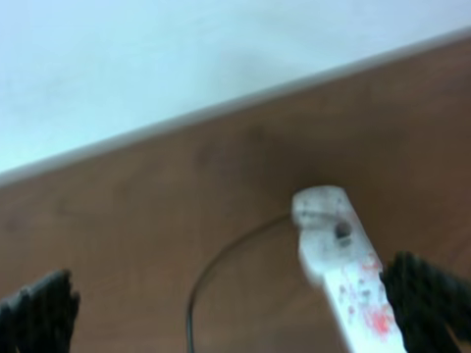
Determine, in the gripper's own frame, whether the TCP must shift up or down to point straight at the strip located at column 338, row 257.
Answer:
You'd move down.
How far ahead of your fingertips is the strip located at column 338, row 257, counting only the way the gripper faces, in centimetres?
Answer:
Still 19.5 centimetres.
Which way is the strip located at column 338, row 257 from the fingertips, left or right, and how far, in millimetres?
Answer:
124 millimetres to the right, approximately.
